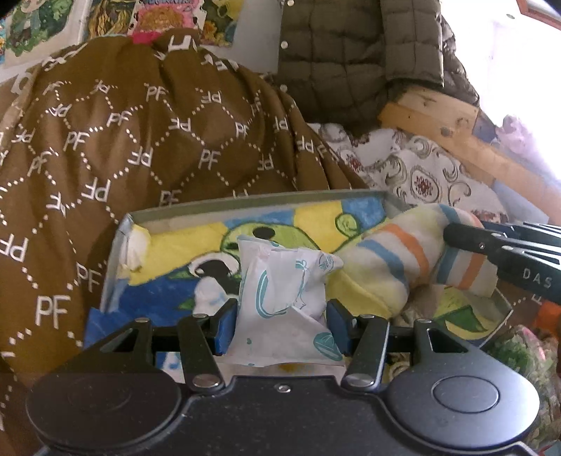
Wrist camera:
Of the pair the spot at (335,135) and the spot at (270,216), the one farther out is the spot at (335,135).
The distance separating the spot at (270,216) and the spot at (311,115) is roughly 418 mm.
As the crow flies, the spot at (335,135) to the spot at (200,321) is 521 mm.
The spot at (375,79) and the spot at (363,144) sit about 178 mm from each other.
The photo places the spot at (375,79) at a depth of 496 mm.
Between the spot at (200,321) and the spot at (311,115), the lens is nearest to the spot at (200,321).
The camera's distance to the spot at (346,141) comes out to 493 mm.
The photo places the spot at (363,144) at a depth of 510 mm.
